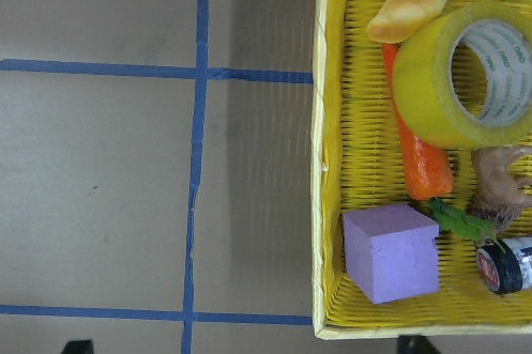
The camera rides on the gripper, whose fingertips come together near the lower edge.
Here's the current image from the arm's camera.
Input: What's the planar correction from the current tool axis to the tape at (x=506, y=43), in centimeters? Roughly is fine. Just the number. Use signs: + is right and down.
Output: [22, -13]
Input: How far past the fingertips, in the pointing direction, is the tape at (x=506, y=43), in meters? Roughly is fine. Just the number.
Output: 0.25
